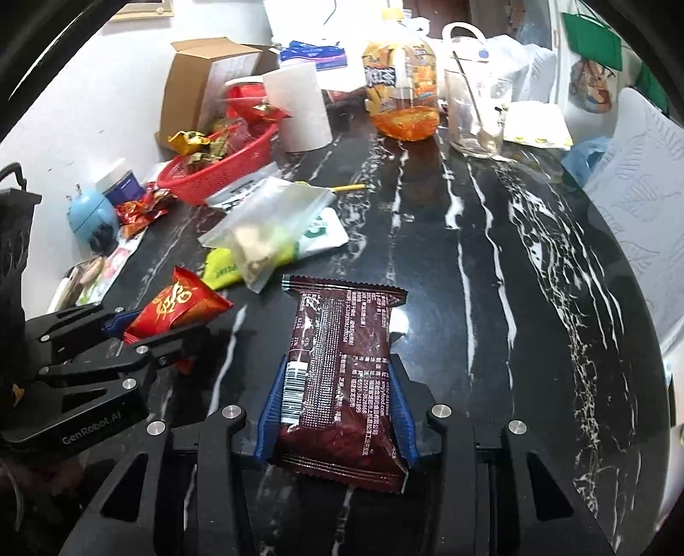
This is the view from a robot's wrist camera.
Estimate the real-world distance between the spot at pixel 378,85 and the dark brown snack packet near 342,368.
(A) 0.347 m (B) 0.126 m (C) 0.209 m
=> A
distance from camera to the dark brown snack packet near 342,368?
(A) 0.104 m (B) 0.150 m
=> A
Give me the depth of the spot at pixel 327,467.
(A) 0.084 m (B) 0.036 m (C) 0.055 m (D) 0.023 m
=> A
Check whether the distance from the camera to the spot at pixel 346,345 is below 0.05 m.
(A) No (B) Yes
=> A
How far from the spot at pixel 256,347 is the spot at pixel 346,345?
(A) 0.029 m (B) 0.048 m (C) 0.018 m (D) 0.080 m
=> D
